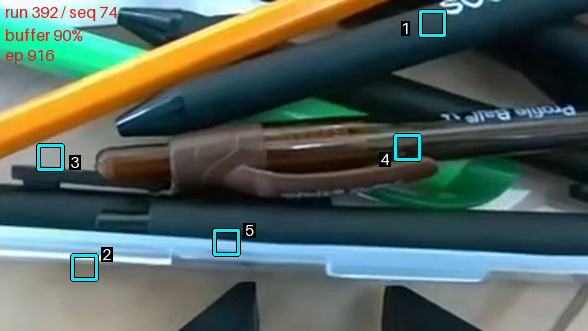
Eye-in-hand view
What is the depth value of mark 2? 0.106 m
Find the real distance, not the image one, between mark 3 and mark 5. 0.046 m
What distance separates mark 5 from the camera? 0.089 m
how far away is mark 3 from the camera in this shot 0.108 m
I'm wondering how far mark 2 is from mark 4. 0.068 m
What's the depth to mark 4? 0.094 m
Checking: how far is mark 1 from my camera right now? 0.090 m
